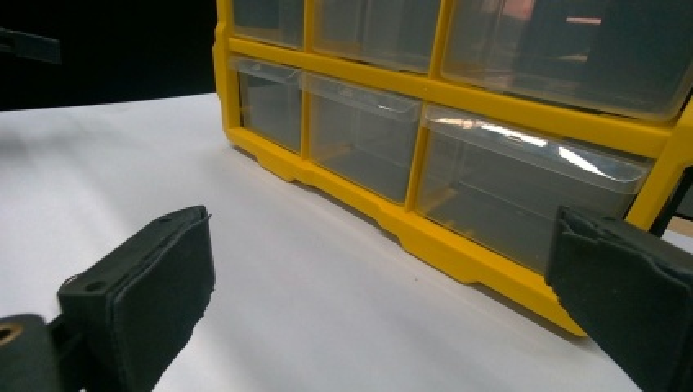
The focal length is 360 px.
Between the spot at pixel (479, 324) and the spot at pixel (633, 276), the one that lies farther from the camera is the spot at pixel (479, 324).
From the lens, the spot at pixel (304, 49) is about 0.29 m away.
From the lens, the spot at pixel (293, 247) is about 0.26 m away.
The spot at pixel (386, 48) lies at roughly 0.24 m from the camera.
